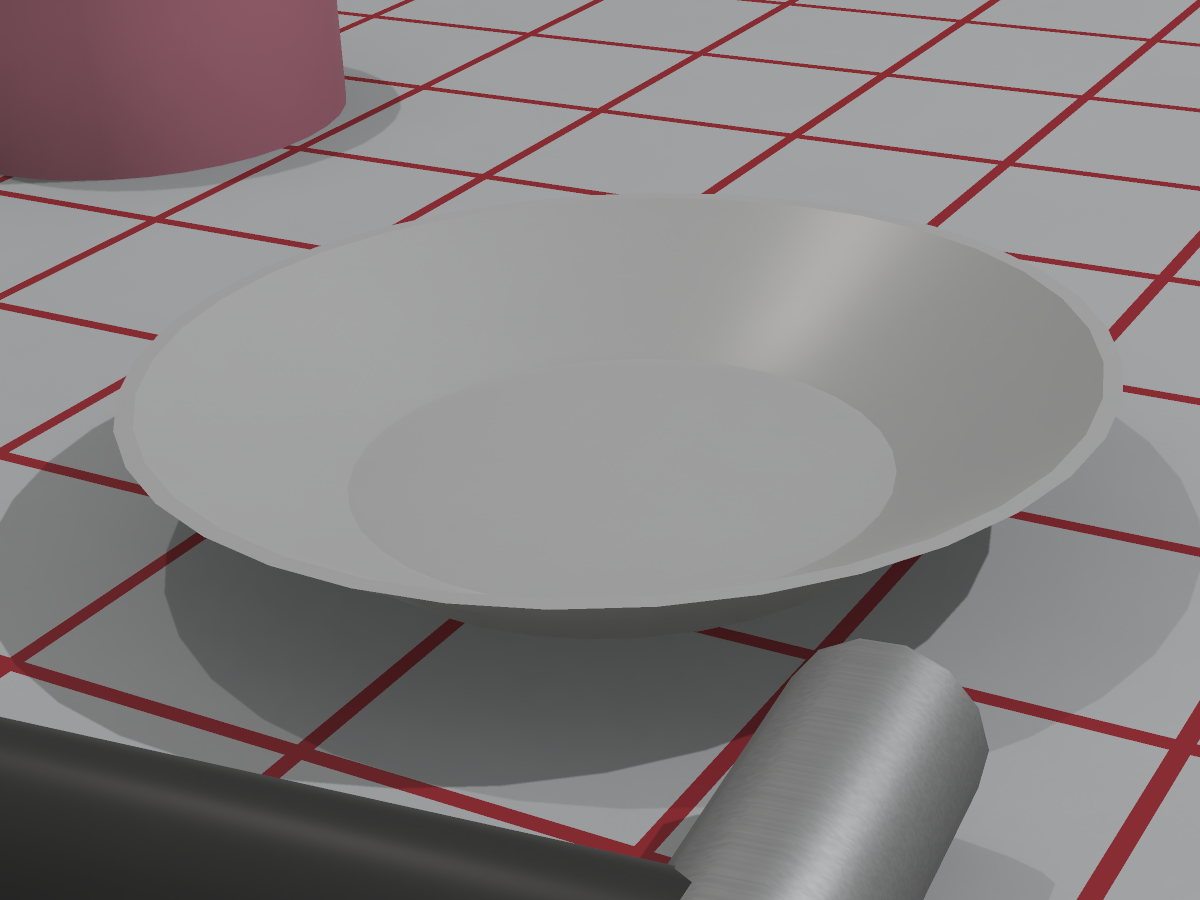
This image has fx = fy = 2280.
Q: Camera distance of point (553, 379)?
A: about 16.3 in
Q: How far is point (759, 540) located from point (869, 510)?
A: about 0.8 in
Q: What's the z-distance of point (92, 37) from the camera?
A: about 20.7 in
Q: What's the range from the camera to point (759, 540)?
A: about 14.0 in
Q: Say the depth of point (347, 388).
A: about 15.9 in
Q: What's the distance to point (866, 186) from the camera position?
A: about 20.1 in
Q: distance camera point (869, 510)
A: about 14.3 in
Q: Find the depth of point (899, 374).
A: about 15.7 in
